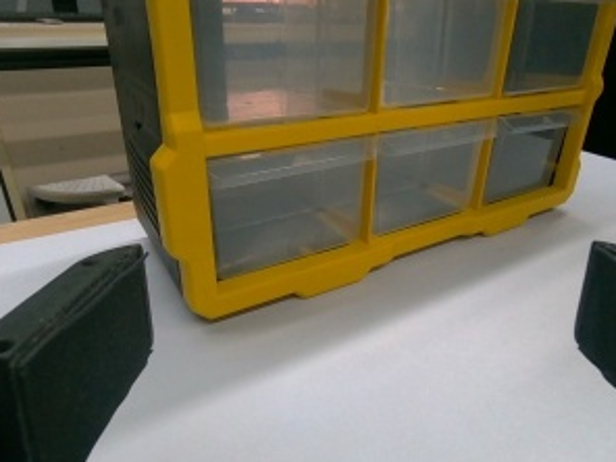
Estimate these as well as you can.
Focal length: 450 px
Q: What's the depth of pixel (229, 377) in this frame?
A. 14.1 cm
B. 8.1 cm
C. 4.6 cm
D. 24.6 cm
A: D
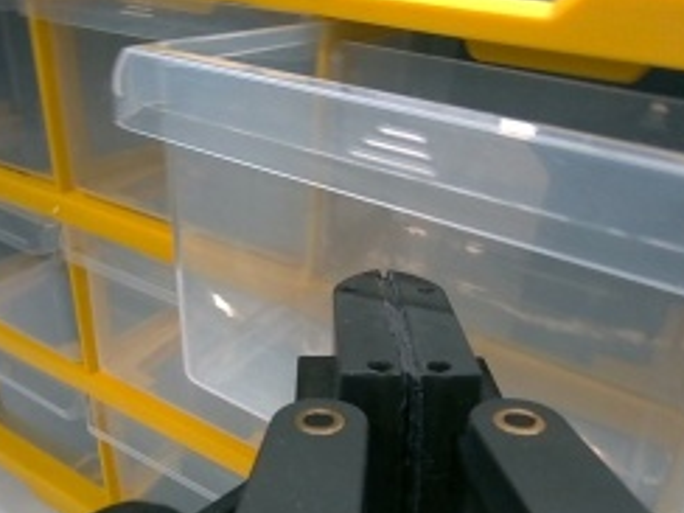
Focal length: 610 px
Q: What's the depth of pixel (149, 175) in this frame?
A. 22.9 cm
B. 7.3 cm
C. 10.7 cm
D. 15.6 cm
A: A
